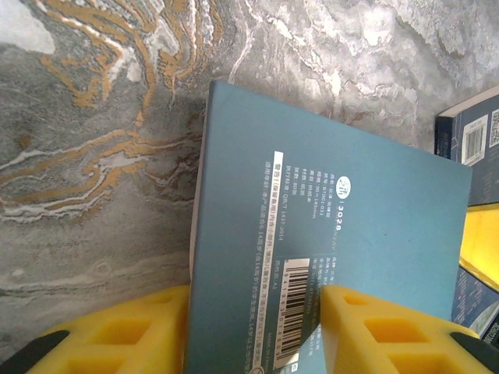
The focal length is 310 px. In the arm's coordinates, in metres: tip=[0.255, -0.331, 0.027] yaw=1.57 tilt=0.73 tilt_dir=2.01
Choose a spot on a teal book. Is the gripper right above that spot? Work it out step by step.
Teal book: at (327, 226)
Going straight down, the gripper lands at: (257, 302)
Gap right in the picture ~ 0.018 m
Gap up in the picture ~ 0.023 m
Picture right, in the arm's axes = (cos(yaw), sin(yaw)) = (cos(1.57), sin(1.57)) = (0.001, 1.000)
Picture up, in the arm's axes = (-sin(yaw), cos(yaw)) = (-1.000, 0.001)
Move = gap right * picture right + gap up * picture up = 0.018 * (0.001, 1.000) + 0.023 * (-1.000, 0.001) = (-0.023, 0.018) m
New position = tip + move = (0.255, -0.331) + (-0.023, 0.018) = (0.232, -0.313) m
Distance to move = sqrt((-0.023)**2 + 0.018**2) = 0.029 m
Lined up (within 0.02 m)? 0.029 >= 0.02, so no
